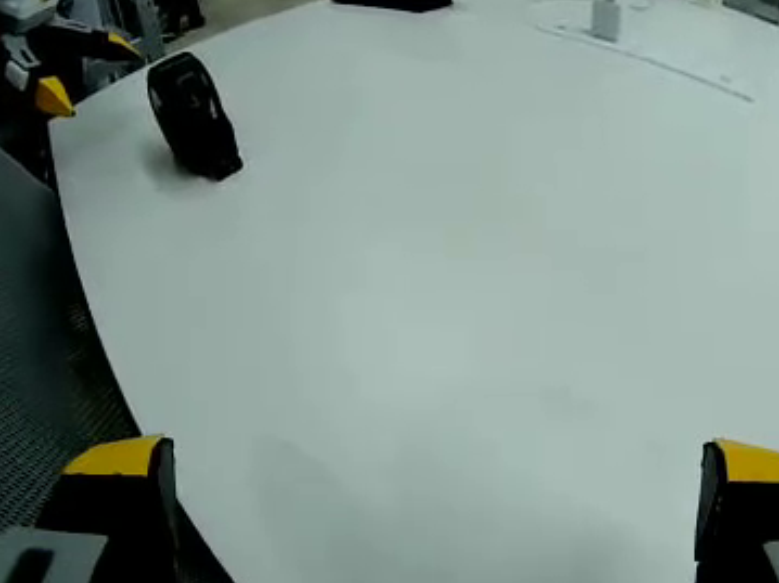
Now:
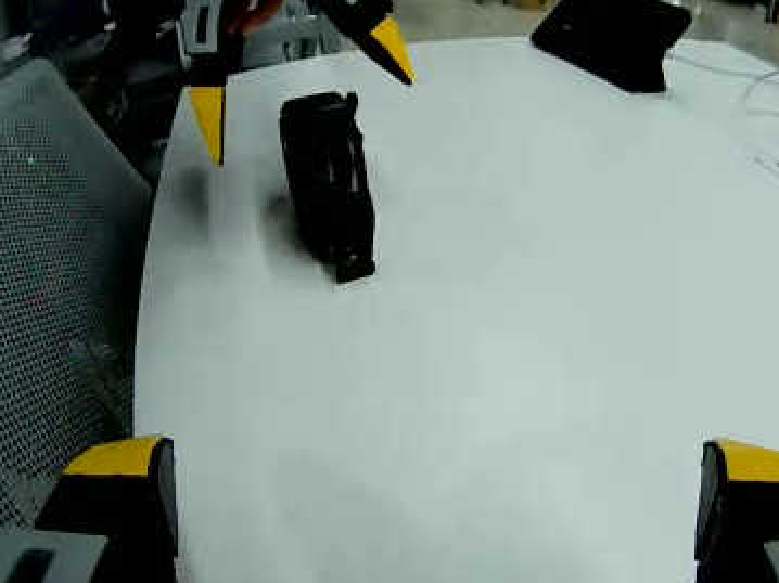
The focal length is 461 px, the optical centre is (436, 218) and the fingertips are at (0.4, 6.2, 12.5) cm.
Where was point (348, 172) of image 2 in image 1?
[207, 100]
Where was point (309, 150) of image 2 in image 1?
[175, 89]
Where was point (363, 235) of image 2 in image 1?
[228, 144]
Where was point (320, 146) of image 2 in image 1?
[183, 85]
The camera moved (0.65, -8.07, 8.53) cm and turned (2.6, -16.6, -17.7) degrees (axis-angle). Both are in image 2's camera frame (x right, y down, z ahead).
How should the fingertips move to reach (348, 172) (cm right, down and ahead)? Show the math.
Match in image 1: (207, 100)
Lens distortion: too large to triangulate
Depth by eye ≈ 25.5 cm
Right of the camera = (x - centre x) · depth / focal length = (348 - 436) · 25.5 / 461 = -4.9 cm
Down from the camera = (y - centre y) · depth / focal length = (172 - 218) · 25.5 / 461 = -2.5 cm
From the fingertips = (right, down, depth) - fingertips = (-4.9, -2.5, 25.5) - (0.4, 6.2, 12.5) = (-5.3, -8.7, 13.0) cm
If I closed now, would that point be between the fingertips? no
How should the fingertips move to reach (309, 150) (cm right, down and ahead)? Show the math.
Match in image 1: (175, 89)
Lens distortion: too large to triangulate
Depth by eye ≈ 25.3 cm
Right of the camera ≈ -7.2 cm
Down from the camera ≈ -3.8 cm
From the fingertips = (right, down, depth) - fingertips = (-7.2, -3.8, 25.3) - (0.4, 6.2, 12.5) = (-7.6, -10.0, 12.8) cm
If I closed now, would that point be between the fingertips? no
